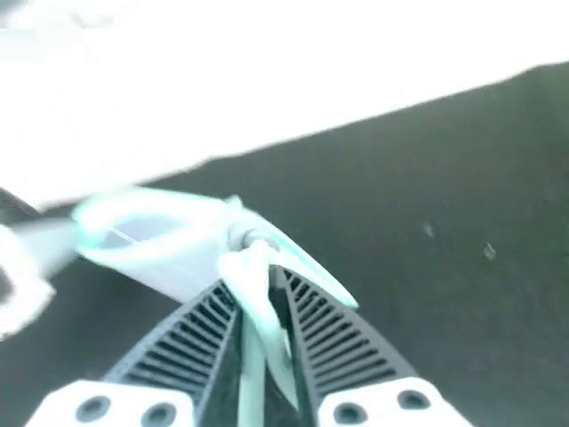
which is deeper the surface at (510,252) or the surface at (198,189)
The surface at (198,189).
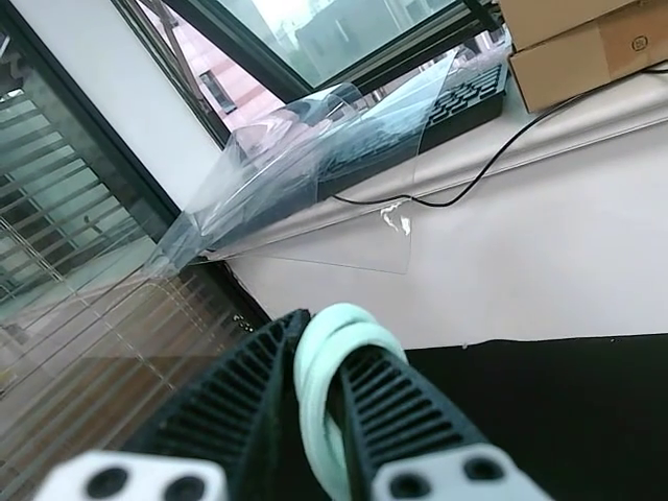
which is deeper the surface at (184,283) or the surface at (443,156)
The surface at (184,283).
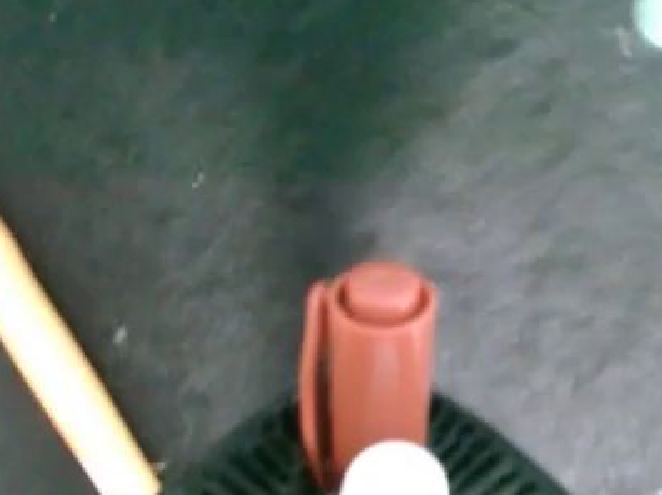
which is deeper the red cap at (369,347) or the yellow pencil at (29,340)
The yellow pencil.
